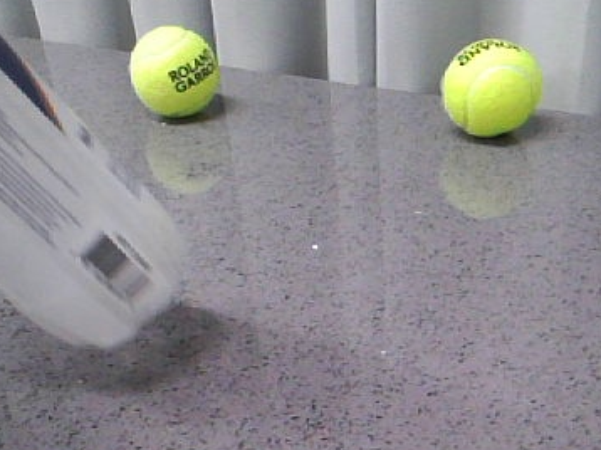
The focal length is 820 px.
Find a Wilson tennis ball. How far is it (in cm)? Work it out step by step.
Pixel: (175, 73)
Opposite edges: (174, 26), (174, 116)
Span in the image = 116 - 26 = 90 px
Real span ≈ 6.7 cm
Depth = focal length * real span / span in the image = 820 * 6.7 / 90 = 61.0 cm
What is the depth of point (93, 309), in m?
0.343
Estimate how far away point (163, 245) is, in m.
0.355
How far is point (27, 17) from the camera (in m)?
0.900
